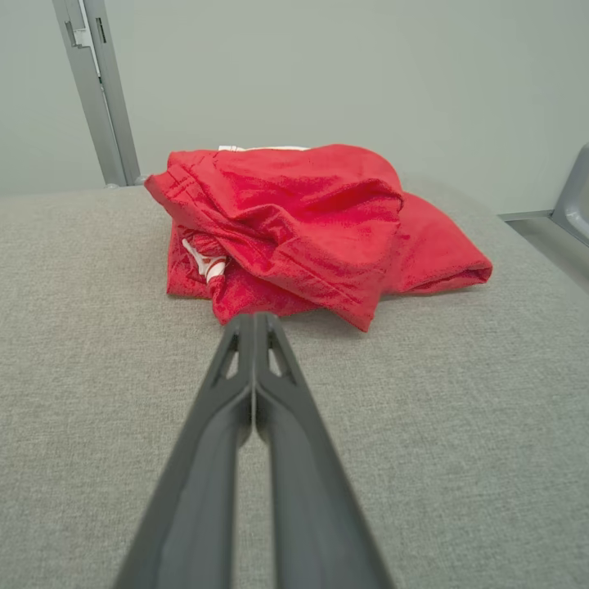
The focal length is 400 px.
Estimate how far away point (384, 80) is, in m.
0.662
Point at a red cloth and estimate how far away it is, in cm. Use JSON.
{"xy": [331, 240], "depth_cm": 23.5}
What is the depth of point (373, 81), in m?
0.663
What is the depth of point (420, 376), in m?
0.209
